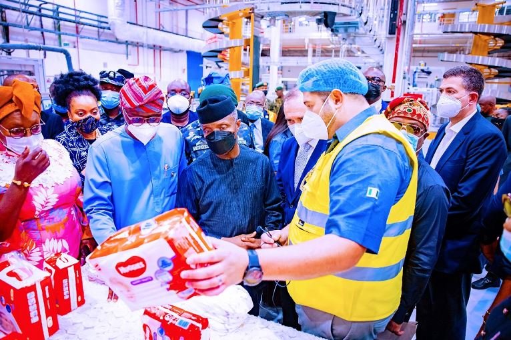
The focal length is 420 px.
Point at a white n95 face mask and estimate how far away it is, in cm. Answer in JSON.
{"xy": [316, 124], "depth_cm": 135.0}
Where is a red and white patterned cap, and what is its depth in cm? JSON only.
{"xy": [141, 96], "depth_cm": 176.1}
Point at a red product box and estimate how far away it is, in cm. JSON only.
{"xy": [151, 259], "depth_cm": 92.7}
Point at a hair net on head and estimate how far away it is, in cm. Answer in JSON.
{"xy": [333, 77], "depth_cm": 125.6}
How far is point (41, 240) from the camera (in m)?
1.61
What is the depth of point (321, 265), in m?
1.00
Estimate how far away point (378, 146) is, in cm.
111.1
